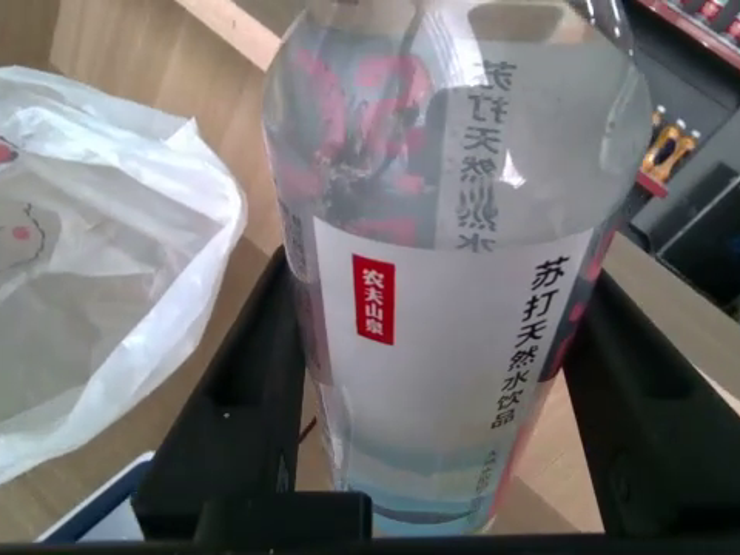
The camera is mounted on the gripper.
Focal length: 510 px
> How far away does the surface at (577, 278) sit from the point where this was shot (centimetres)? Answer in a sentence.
From the lens, the surface at (577, 278) is about 7.6 centimetres away.
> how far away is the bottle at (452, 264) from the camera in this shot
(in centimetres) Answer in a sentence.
From where the picture was taken, the bottle at (452, 264) is about 6.8 centimetres away.
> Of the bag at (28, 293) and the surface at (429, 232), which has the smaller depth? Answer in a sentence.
Between the bag at (28, 293) and the surface at (429, 232), the one closer to the camera is the surface at (429, 232).
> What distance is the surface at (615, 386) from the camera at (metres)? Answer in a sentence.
The surface at (615, 386) lies at roughly 0.081 metres from the camera.
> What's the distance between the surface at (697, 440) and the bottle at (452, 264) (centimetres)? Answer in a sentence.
The Euclidean distance from the surface at (697, 440) to the bottle at (452, 264) measures 4.3 centimetres.
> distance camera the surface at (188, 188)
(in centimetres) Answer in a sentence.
From the lens, the surface at (188, 188) is about 34.1 centimetres away.
